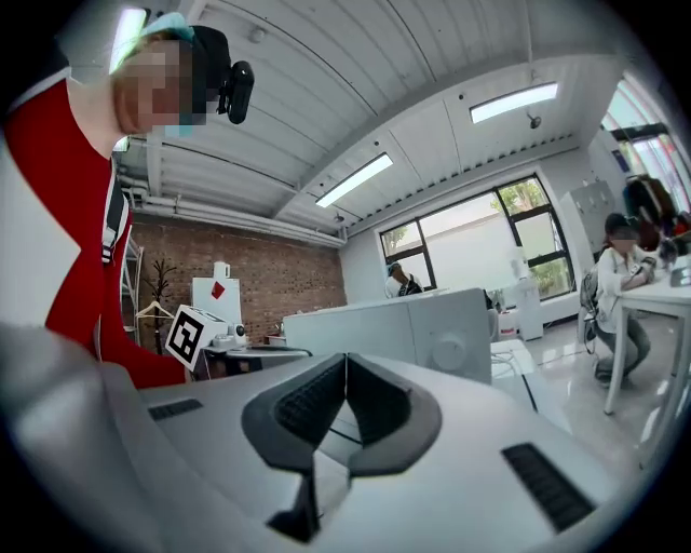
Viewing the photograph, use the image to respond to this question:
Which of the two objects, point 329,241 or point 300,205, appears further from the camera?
point 329,241

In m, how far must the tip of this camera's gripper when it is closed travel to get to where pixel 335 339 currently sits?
0.21

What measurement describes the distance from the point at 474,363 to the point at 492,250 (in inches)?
129.85

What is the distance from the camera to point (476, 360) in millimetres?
144

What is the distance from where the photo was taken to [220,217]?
204.9 centimetres

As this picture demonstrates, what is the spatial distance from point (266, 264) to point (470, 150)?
3.85 meters

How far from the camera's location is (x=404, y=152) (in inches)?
74.96

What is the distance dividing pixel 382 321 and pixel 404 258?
335.9 centimetres

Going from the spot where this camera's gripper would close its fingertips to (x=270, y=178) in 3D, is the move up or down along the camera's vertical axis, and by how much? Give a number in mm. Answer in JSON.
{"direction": "up", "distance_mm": 1346}

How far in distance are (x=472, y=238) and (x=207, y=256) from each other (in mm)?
4421

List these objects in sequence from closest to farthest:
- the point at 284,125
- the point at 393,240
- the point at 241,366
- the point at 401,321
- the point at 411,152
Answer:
the point at 241,366 < the point at 401,321 < the point at 284,125 < the point at 411,152 < the point at 393,240

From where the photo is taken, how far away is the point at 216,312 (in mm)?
1463

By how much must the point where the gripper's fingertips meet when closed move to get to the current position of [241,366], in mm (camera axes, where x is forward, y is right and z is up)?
(53, -118, -60)

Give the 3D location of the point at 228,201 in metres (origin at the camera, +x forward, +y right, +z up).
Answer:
(2.170, -1.892, 1.143)

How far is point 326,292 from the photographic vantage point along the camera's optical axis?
3.60 metres

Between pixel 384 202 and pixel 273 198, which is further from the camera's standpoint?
pixel 384 202

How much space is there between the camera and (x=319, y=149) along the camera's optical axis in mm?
1721

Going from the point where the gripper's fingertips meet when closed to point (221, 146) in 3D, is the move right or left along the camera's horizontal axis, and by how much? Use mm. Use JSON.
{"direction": "left", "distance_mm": 1396}

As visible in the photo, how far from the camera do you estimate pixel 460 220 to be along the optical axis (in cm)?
267.4

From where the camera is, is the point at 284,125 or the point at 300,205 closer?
the point at 284,125

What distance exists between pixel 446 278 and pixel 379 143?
2541 mm

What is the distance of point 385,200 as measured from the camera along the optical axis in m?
3.04

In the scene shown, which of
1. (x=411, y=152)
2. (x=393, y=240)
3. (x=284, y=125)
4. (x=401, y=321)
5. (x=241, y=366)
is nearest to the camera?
(x=241, y=366)

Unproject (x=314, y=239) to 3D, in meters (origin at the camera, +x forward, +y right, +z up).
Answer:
(3.458, -0.675, 0.720)

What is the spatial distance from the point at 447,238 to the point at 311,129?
288.5 centimetres

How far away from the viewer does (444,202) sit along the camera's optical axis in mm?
2739

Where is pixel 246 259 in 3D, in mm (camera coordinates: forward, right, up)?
(2435, -1629, 207)
